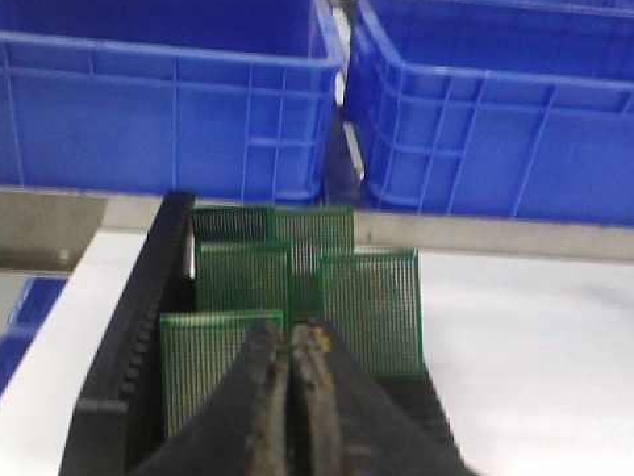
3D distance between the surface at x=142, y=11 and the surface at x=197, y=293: 52.0 cm
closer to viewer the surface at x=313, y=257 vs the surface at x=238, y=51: the surface at x=313, y=257
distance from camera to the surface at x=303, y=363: 10.0 cm
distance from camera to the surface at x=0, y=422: 36.6 cm
